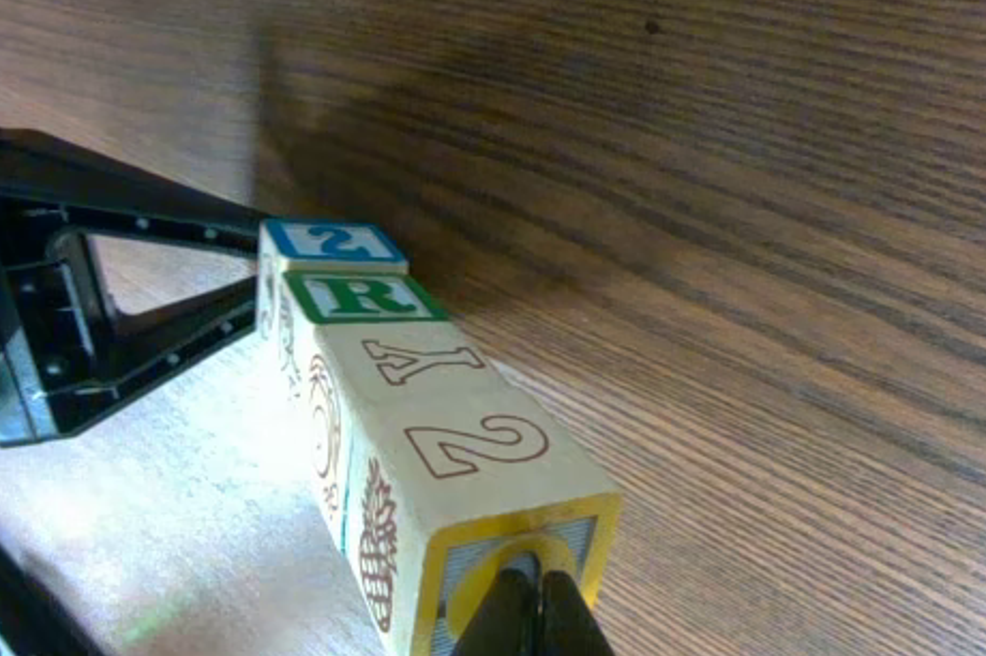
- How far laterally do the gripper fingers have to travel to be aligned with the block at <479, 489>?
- Left 0.006 meters
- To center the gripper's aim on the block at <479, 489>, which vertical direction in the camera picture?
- Up
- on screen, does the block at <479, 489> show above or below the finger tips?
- Above
